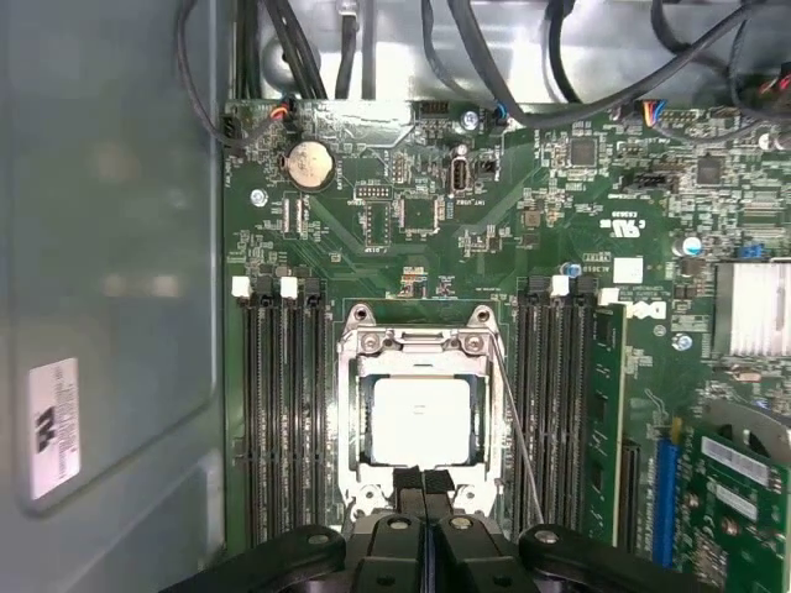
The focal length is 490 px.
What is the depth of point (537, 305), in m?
0.223
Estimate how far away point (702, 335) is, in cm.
22.9
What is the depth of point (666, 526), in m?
0.226
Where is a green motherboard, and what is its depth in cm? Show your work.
Pixel: (410, 229)
Opposite edges: (225, 327), (737, 340)
Size in pixels = sqrt((737 - 225)^2 + (340 - 327)^2) = 512 px
Actual size: about 23.5 cm
Depth = focal length * actual size / size in pixels = 490 * 23.5 / 512 = 22.5 cm
